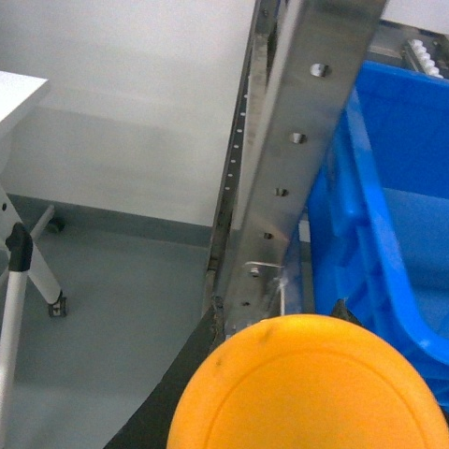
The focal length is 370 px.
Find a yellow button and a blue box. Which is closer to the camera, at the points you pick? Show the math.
Yellow button: pixel (311, 394), depth ≈ 6.2 cm
Blue box: pixel (423, 215), depth ≈ 49.9 cm
Compare the depths: 6.2 < 49.9
Closer to the camera: yellow button
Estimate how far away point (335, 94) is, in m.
0.249
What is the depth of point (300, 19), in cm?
21.7
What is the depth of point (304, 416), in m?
0.061
